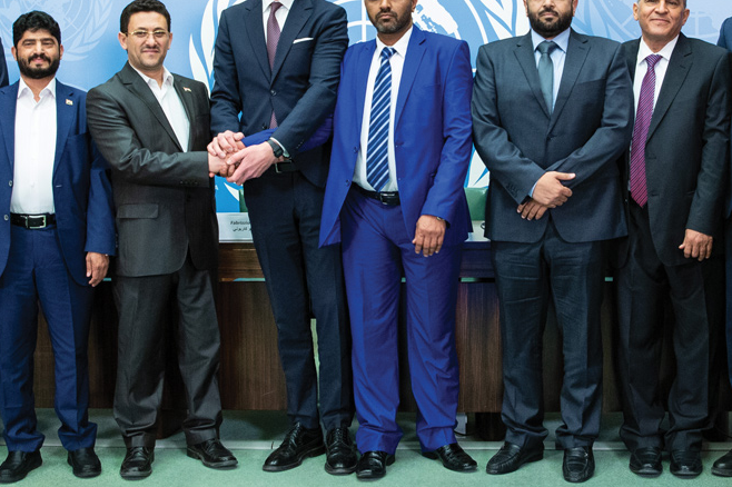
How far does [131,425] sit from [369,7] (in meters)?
1.64

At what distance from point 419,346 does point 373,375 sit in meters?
0.19

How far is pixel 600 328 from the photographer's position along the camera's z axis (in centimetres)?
357

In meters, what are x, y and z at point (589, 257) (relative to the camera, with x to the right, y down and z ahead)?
(0.73, 0.04, 3.41)

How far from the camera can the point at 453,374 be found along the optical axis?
357 centimetres

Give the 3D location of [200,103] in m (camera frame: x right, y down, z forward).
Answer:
(-0.59, -0.50, 3.65)

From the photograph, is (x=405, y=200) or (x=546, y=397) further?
(x=546, y=397)

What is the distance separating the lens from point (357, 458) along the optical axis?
11.7ft

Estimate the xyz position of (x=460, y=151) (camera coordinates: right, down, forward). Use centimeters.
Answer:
(31, -31, 345)

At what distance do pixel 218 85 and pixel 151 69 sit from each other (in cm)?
24

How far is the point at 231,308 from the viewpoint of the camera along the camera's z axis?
402 cm

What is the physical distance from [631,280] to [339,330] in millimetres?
999

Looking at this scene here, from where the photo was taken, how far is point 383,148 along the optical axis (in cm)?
344

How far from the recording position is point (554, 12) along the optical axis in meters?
3.37

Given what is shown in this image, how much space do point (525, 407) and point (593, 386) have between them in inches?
9.4

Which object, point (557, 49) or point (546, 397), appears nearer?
point (557, 49)

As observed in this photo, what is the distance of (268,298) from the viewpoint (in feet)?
13.1

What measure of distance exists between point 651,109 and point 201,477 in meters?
1.94

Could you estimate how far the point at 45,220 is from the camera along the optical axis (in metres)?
3.49

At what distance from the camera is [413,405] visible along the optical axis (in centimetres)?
412
